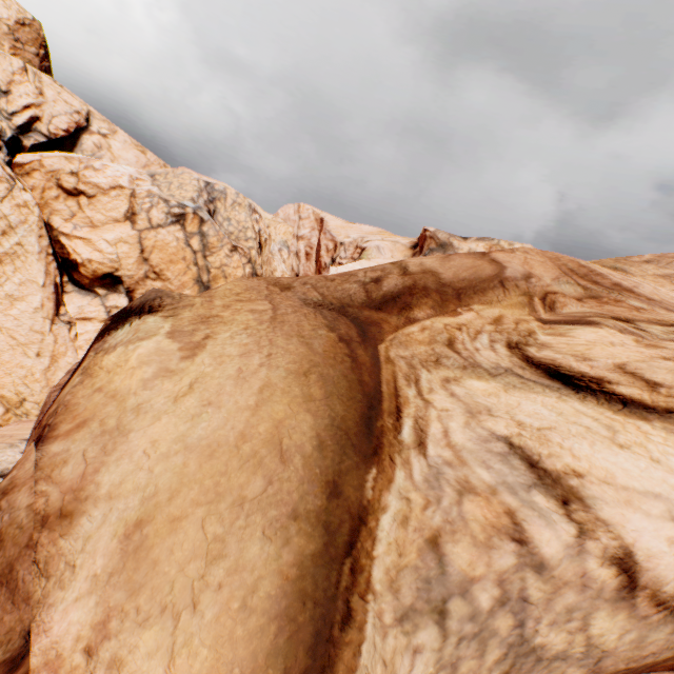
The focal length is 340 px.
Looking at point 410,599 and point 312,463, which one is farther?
point 312,463

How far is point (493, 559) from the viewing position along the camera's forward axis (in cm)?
213

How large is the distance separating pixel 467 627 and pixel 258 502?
1.40 metres

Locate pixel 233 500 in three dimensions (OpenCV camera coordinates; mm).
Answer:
(-656, 1035, 2131)

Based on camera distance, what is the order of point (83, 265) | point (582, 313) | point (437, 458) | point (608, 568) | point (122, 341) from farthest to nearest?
point (83, 265), point (582, 313), point (122, 341), point (437, 458), point (608, 568)

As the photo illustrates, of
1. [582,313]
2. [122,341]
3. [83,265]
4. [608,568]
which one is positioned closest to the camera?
[608,568]

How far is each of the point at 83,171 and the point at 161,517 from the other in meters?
31.6

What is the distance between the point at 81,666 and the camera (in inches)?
62.4

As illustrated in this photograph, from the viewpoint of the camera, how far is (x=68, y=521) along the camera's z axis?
2.04 m

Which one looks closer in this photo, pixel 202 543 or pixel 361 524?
pixel 202 543

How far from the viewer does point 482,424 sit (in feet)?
10.7

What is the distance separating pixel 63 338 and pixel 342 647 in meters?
27.4

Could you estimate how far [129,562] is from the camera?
186cm

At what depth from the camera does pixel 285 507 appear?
2.17m

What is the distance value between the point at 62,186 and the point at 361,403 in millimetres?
30968

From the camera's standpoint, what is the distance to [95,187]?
25266 mm

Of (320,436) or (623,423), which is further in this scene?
(623,423)

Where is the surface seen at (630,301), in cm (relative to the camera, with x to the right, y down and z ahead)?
(539, -65, 620)

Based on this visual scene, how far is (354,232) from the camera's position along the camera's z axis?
155 ft

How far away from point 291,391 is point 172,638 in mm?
1701

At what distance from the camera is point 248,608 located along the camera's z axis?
1756 millimetres

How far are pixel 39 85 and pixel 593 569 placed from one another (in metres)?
37.8

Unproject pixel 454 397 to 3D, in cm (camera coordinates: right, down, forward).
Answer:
(128, 66, 367)
